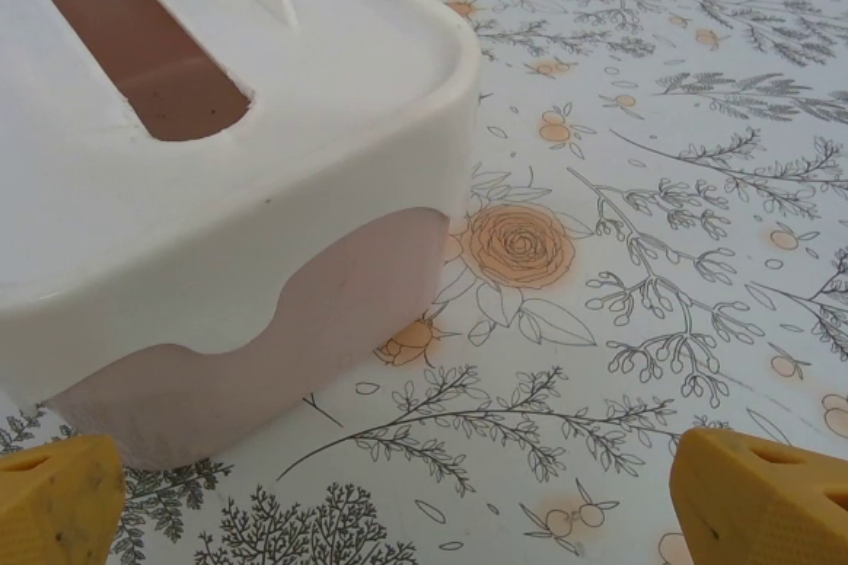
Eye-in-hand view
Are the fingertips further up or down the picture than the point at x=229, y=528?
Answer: up
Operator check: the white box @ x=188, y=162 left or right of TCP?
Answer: left
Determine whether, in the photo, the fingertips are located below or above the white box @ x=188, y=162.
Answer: below
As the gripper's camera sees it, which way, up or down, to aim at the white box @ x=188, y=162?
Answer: up
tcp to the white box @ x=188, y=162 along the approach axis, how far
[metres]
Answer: 0.039 m
